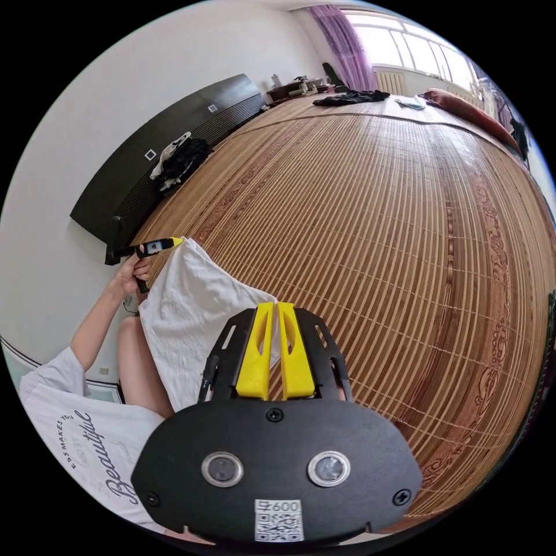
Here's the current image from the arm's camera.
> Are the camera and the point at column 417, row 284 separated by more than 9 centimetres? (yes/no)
Yes.
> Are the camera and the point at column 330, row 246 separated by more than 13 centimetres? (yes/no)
Yes.
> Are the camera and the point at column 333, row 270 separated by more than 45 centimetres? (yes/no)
No.
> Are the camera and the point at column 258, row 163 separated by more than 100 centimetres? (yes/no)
No.
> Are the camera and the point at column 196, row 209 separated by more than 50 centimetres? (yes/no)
Yes.
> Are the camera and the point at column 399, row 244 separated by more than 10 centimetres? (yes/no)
Yes.
